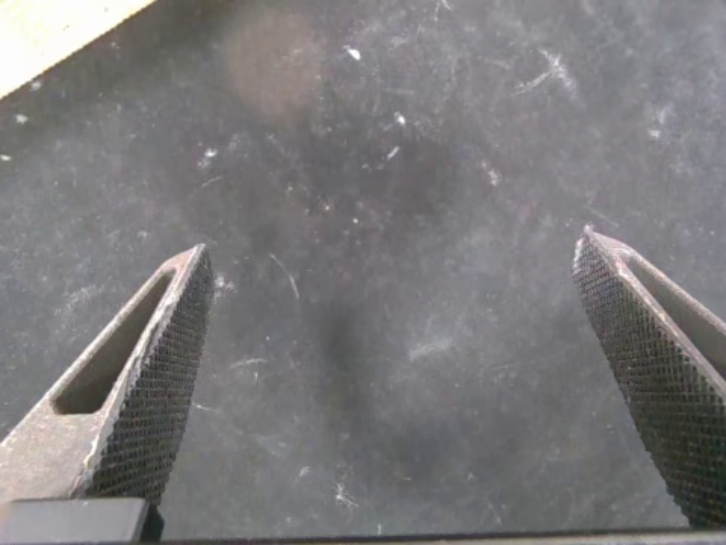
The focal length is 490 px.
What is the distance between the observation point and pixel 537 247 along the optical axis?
22.3cm

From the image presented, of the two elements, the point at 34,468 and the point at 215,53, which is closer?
the point at 34,468

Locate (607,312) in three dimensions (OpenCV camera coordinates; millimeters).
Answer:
(54, 9, 108)

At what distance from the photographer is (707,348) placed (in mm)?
87

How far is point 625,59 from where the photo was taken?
0.780 ft

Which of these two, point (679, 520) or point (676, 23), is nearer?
point (679, 520)

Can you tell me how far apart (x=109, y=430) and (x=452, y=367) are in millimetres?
166

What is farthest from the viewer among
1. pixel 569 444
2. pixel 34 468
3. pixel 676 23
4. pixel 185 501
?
pixel 676 23

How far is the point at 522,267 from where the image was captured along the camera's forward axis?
221mm

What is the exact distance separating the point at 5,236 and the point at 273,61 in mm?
134

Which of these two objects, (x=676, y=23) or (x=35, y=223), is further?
(x=676, y=23)

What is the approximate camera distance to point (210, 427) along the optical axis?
7.83 inches

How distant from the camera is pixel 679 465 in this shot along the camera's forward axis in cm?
8.6

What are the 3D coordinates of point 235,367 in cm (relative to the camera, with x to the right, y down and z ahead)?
(-5.3, 3.9, 20.2)

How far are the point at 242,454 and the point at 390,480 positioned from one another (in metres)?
0.063

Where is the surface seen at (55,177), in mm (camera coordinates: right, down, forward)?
(-129, -40, 200)

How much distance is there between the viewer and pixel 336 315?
0.209 metres

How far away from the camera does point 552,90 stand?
0.757 feet

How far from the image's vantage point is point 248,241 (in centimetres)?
20.8

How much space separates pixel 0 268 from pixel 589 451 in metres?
0.262

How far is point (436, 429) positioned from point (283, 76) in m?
0.168

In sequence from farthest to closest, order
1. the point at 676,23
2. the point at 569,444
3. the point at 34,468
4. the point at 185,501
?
the point at 676,23
the point at 569,444
the point at 185,501
the point at 34,468

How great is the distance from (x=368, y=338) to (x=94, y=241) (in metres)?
0.121
